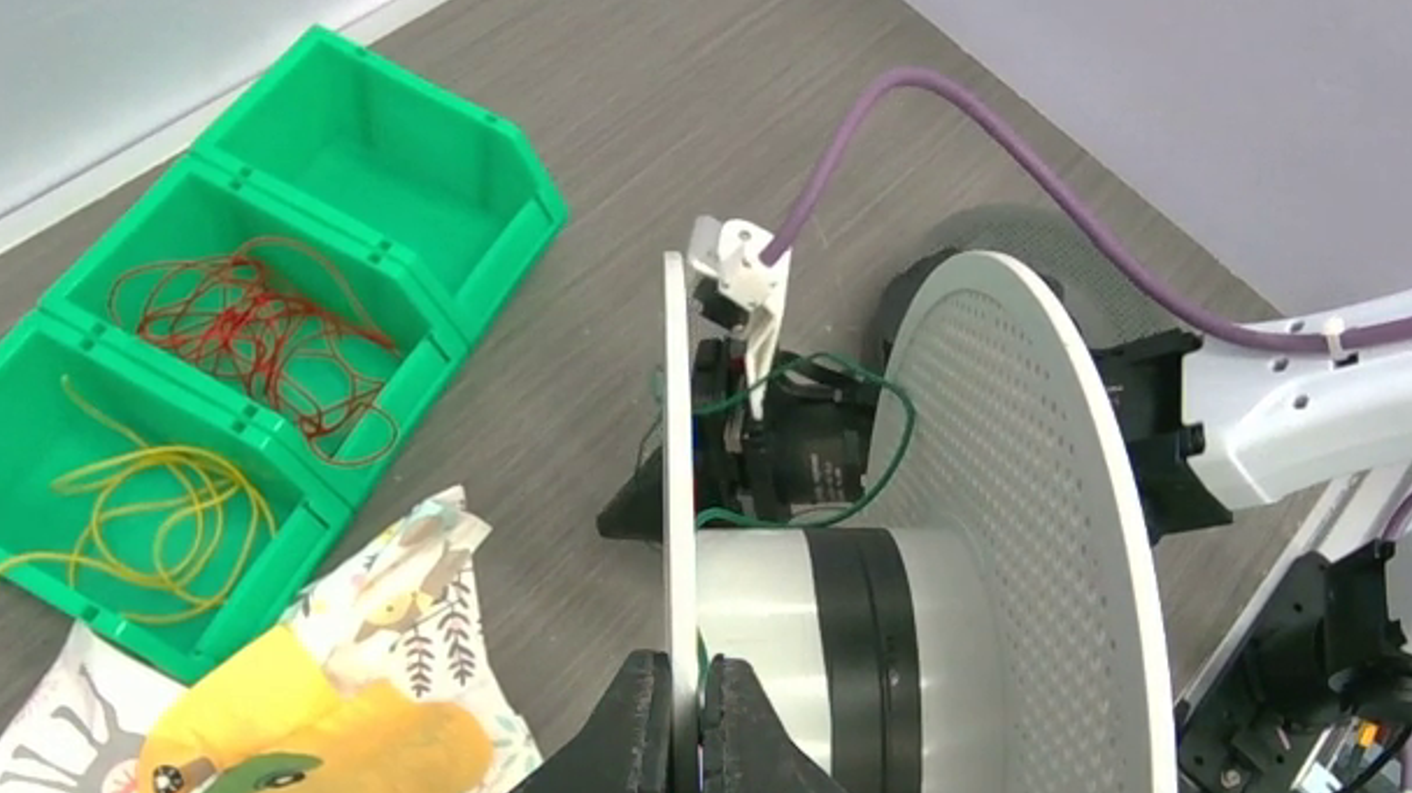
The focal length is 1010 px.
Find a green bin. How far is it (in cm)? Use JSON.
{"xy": [480, 203], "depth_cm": 66.0}
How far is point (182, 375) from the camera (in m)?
0.51
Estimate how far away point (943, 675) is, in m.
0.19
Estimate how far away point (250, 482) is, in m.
0.55
